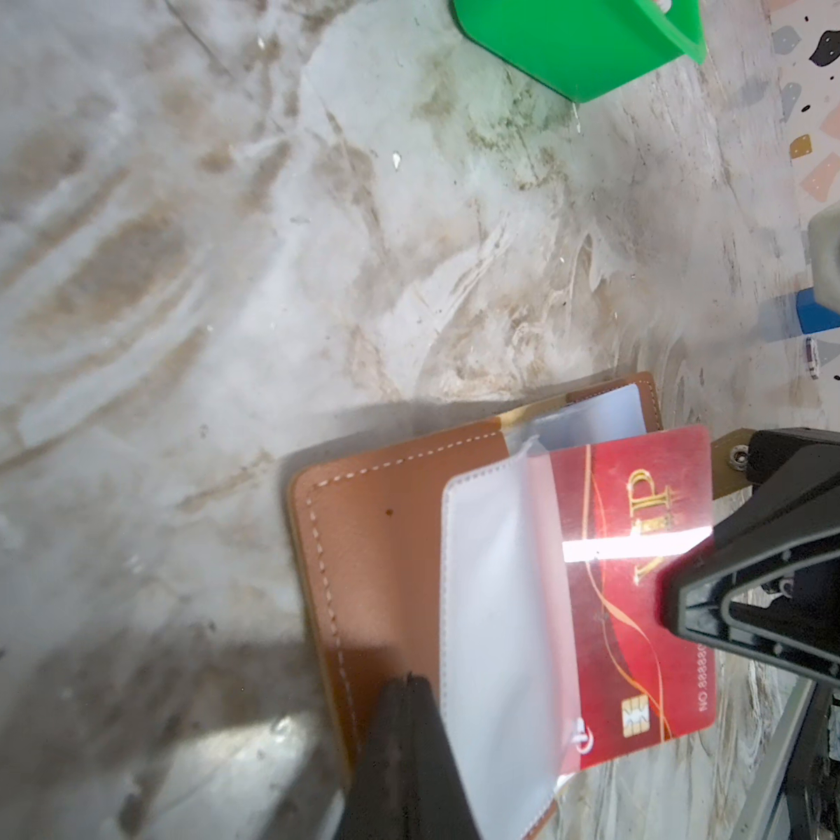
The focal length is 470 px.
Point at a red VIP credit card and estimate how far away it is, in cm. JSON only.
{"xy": [633, 488], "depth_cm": 12.6}
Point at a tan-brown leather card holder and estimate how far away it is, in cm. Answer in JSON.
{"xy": [363, 502], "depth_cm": 9.5}
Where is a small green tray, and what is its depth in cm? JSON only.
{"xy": [582, 45], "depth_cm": 15.0}
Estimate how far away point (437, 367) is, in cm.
12.1
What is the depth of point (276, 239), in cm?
9.4
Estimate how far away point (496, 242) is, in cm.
14.2
